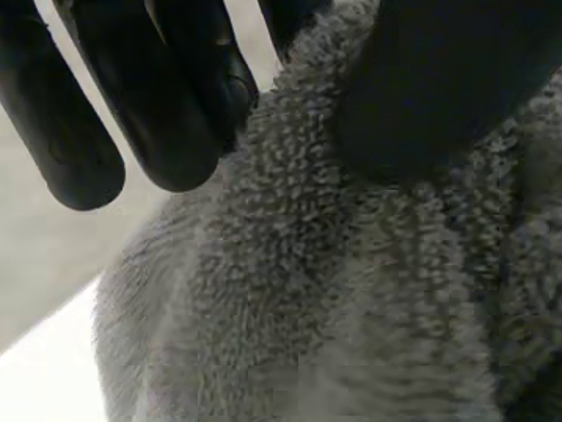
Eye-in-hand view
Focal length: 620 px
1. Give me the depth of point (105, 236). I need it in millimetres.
701 millimetres
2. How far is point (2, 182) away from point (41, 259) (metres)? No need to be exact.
0.10 metres
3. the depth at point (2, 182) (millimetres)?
649 millimetres
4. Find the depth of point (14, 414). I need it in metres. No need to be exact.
0.54 metres
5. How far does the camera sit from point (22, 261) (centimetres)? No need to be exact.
68 centimetres
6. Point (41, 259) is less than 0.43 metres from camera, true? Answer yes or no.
no
